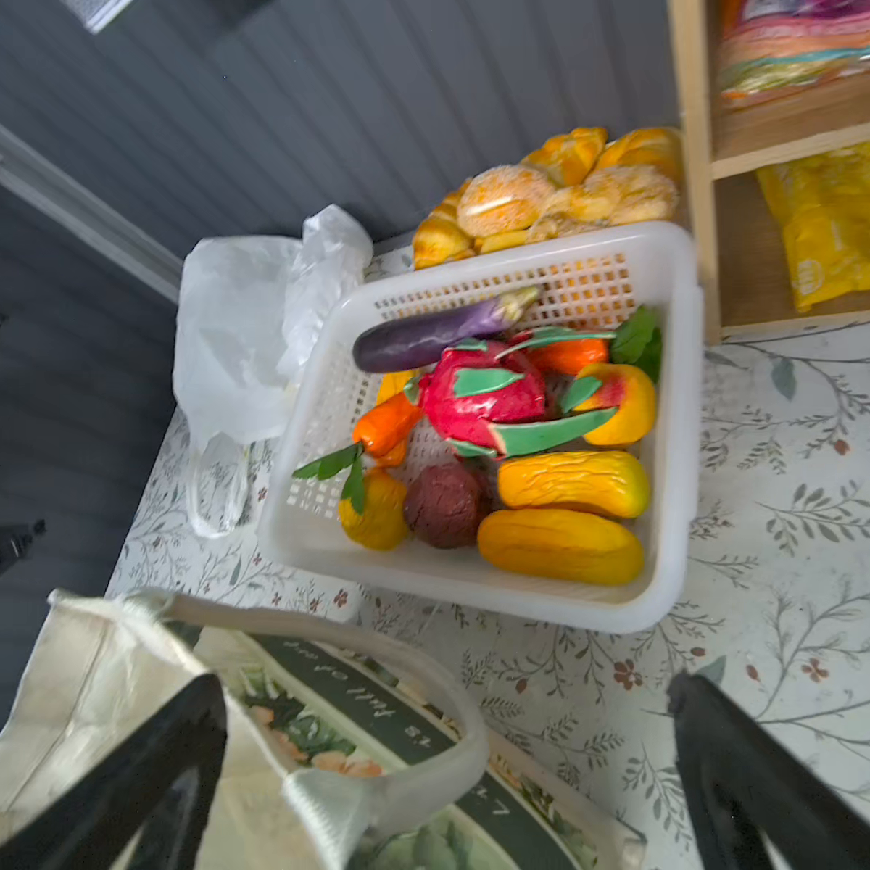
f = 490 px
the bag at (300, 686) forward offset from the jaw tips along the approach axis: 13.7 centimeters.
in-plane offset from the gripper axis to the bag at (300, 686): Left by 9.0 centimeters, down by 18.0 centimeters.
